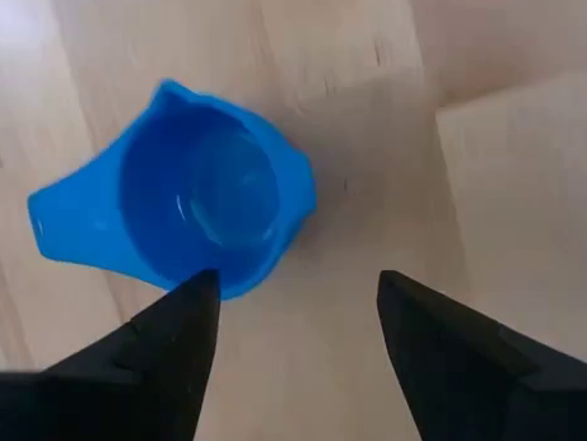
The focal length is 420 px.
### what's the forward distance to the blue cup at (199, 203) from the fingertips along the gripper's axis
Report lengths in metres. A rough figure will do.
About 0.05 m, forward only.

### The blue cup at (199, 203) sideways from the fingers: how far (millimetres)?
Probably 33 mm left.

